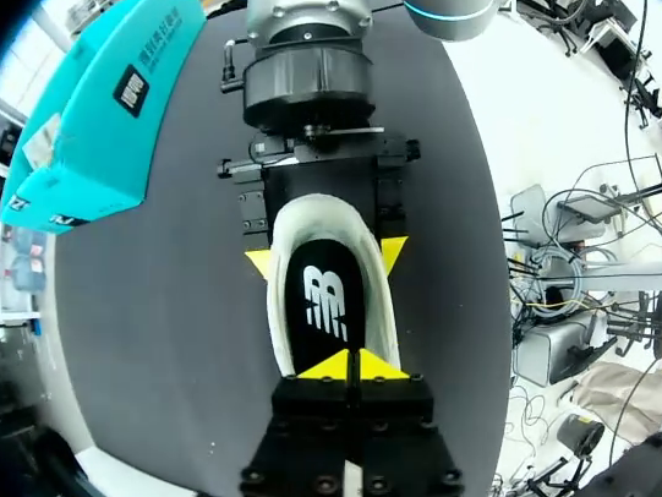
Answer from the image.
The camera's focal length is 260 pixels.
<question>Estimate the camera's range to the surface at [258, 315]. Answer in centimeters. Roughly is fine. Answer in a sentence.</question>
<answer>The estimated depth of the surface at [258, 315] from the camera is 23 cm.</answer>
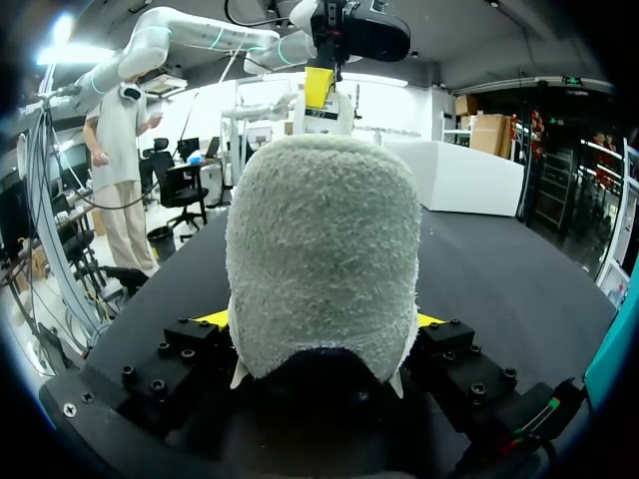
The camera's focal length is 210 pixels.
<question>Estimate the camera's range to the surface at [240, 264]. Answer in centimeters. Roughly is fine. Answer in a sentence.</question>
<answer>The estimated depth of the surface at [240, 264] from the camera is 6 cm.</answer>
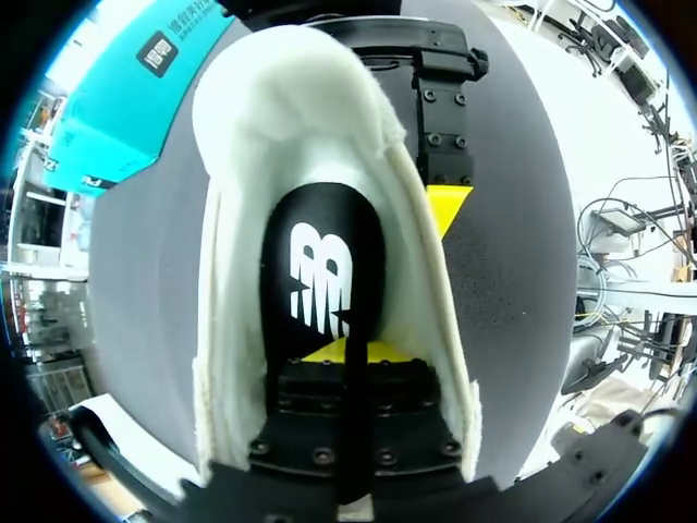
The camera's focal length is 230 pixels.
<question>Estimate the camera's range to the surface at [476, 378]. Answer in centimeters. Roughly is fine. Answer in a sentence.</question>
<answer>The estimated depth of the surface at [476, 378] from the camera is 13 cm.</answer>
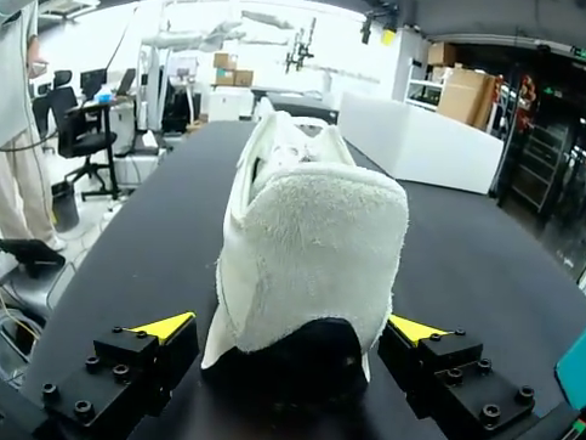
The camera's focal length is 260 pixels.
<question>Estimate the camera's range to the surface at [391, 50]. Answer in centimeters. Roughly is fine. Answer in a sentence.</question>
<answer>The estimated depth of the surface at [391, 50] from the camera is 384 cm.</answer>
